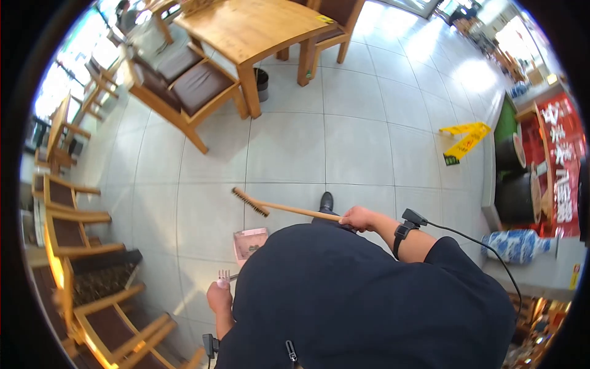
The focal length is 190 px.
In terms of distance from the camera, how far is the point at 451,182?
158.0 centimetres

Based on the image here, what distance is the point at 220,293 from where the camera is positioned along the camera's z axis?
0.47 meters

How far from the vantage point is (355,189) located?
1.47 m

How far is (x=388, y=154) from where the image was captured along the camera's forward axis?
1.55 metres

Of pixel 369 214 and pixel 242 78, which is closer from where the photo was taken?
pixel 369 214

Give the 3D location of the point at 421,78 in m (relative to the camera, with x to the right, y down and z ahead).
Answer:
(1.494, -1.554, 1.722)

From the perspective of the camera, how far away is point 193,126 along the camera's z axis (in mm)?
1009

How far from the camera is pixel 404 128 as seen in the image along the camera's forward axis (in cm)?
159.7

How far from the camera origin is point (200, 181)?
1.35 metres

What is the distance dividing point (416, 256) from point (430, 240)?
0.171ft

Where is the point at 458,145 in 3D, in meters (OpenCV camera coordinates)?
(1.608, -0.559, 1.441)

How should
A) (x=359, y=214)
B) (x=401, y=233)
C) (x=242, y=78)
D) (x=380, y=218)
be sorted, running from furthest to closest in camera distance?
1. (x=242, y=78)
2. (x=359, y=214)
3. (x=380, y=218)
4. (x=401, y=233)

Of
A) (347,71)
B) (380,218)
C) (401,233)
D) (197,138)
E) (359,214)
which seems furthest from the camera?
(347,71)

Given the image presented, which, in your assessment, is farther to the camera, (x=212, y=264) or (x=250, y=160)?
(x=250, y=160)

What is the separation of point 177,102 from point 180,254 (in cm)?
114.1

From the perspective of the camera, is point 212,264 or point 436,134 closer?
point 212,264

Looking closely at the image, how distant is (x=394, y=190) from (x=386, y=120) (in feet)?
2.21

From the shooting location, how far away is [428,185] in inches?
62.38

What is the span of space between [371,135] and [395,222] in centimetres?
131.4

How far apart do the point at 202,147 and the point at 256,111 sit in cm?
50.6

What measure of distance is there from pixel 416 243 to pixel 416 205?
1428 mm

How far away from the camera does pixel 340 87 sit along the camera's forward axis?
1545 millimetres

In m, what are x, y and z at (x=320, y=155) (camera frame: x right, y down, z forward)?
(0.118, -0.340, 1.459)
